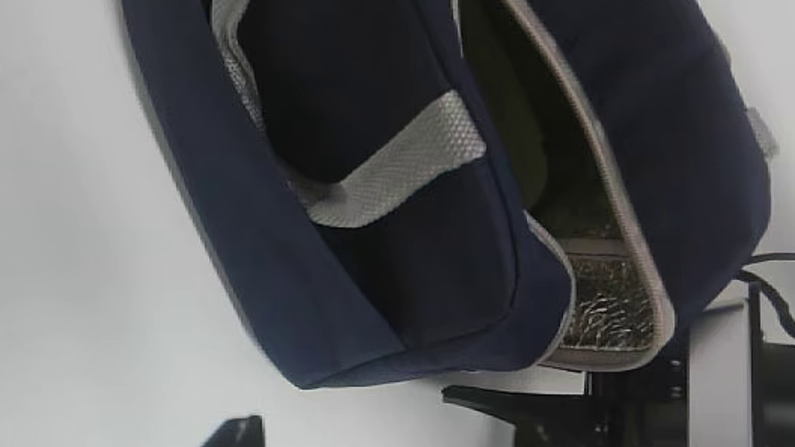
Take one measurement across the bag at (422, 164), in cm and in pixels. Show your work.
True size: about 26.1 cm
Opposite edges: (169, 164), (767, 164)
Apparent size = 767 - 169 = 598 px
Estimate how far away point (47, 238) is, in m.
0.350
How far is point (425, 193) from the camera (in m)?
0.236
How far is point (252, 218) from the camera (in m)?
0.318
